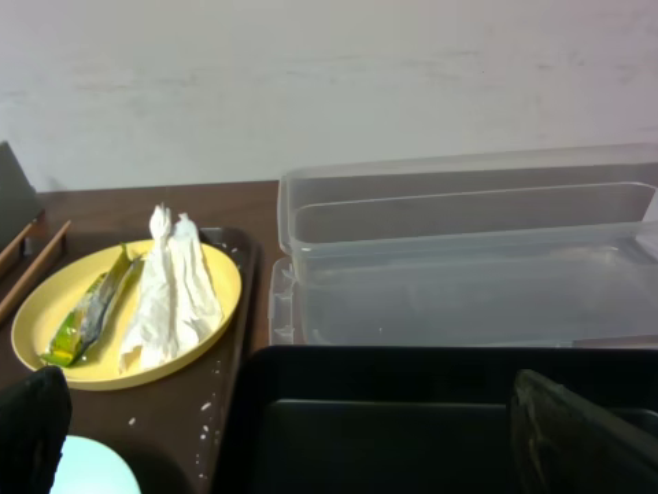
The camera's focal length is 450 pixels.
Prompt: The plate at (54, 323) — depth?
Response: Its depth is about 34.5 cm.

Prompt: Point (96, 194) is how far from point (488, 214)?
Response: Around 49.6 cm.

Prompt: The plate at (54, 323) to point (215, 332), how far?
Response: Approximately 14.6 cm.

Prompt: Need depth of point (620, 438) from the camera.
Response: The depth is 7.0 cm.

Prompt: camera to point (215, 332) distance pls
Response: It's about 32.1 cm away.

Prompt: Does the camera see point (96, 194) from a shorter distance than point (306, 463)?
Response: no

